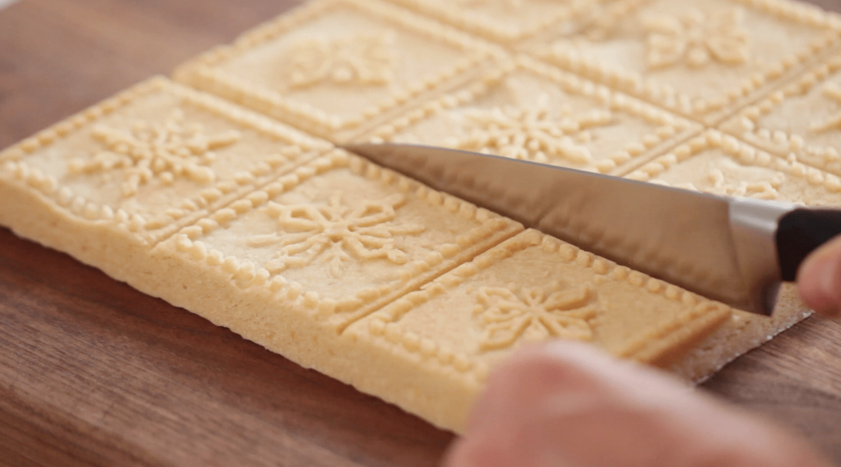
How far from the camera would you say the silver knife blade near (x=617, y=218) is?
0.268 m.

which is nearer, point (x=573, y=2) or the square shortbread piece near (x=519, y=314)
The square shortbread piece near (x=519, y=314).

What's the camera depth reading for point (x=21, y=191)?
0.303 m.

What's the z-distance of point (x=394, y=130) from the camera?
0.316 m.

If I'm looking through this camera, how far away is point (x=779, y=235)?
0.246 m.

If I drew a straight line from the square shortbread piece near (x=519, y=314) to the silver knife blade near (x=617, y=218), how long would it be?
0.027 m.

